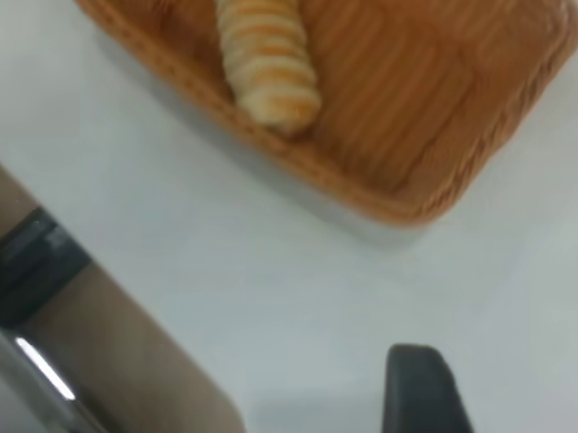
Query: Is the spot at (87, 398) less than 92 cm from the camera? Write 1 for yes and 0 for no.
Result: 0
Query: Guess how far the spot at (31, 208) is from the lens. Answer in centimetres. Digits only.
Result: 147.5
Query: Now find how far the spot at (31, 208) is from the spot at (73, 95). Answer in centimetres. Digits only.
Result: 95.4
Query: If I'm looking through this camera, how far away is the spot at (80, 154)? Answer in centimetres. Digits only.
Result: 57.4
